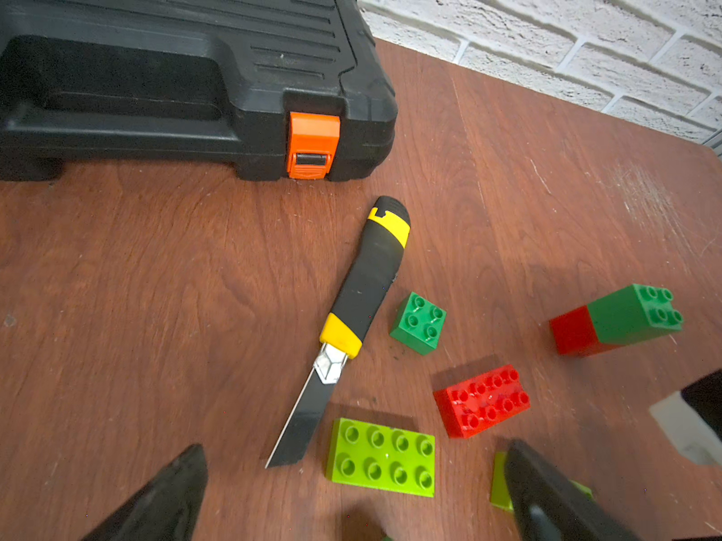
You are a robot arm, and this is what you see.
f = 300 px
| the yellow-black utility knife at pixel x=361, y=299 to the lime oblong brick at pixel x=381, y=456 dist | 95 mm |
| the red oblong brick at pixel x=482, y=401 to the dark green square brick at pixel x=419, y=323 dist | 68 mm |
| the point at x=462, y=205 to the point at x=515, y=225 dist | 65 mm |
